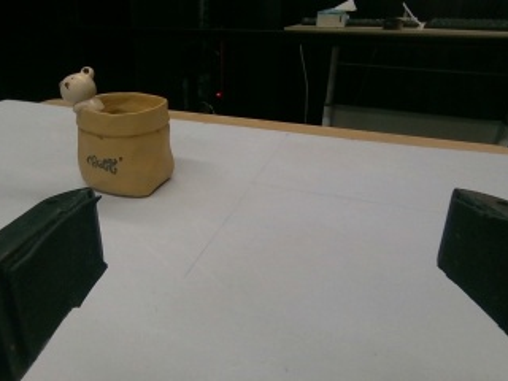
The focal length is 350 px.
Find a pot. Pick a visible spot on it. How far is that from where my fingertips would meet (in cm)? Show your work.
Where the fingertips would meet: at (267, 210), depth ≈ 11.2 cm
Pot: at (124, 145), depth ≈ 28.0 cm
Ahead = object depth − fingertip depth = 28.0 − 11.2 = 16.8 cm
Right of the fingertips ≈ -10.3 cm
Down from the fingertips ≈ -4.3 cm
Distance = √(ahead² + right² + down²) = √(16.8² + (-10.3)² + (-4.3)²) = 20.2 cm
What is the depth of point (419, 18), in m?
1.58
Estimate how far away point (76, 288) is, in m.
0.08
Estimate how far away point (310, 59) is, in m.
1.65
